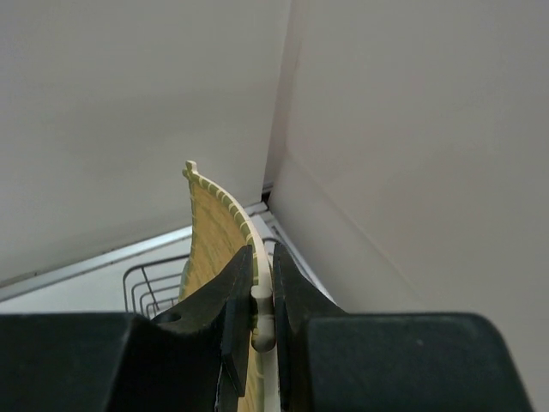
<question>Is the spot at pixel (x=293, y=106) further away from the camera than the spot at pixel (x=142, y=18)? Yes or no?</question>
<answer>yes</answer>
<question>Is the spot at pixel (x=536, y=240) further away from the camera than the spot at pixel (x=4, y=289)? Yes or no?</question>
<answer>no</answer>
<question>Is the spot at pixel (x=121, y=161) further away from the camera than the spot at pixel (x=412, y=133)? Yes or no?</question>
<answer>yes</answer>
